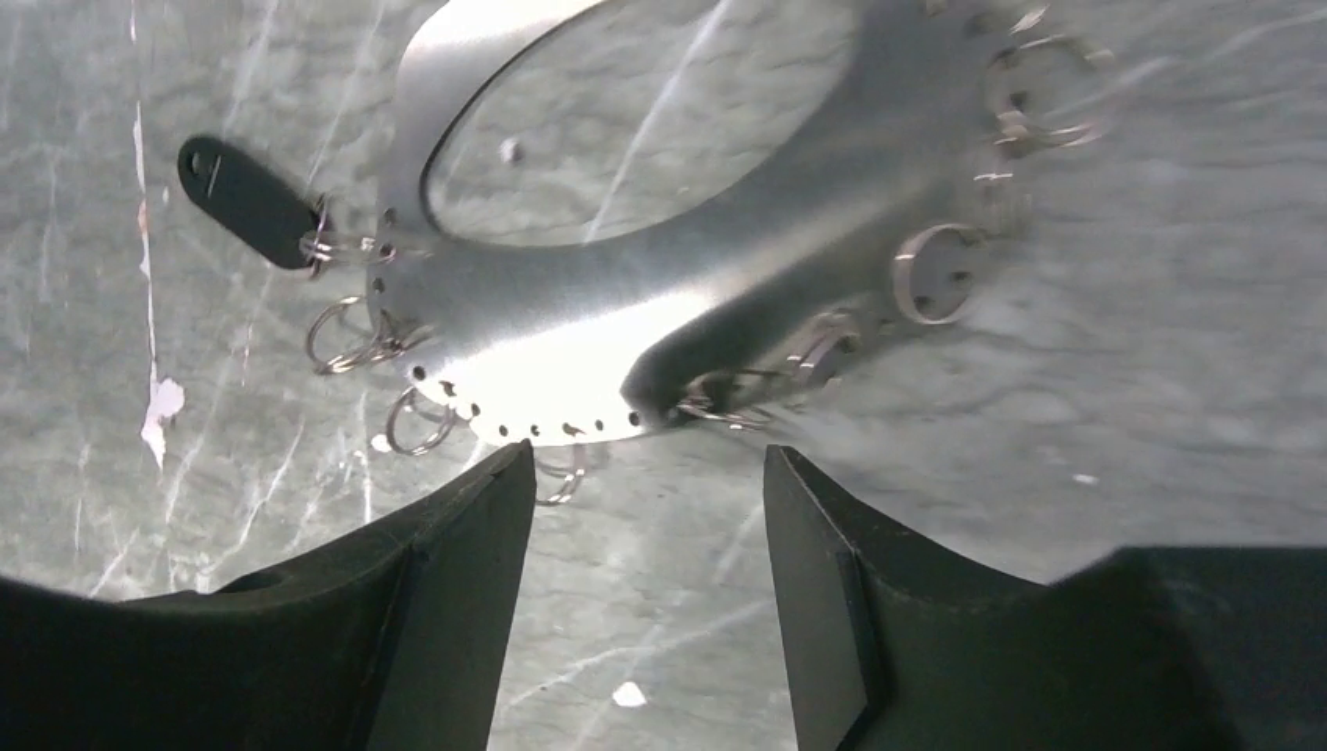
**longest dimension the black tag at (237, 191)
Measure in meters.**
My estimate is 0.043 meters.

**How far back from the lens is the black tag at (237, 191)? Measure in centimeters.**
The depth is 18.9 centimeters.

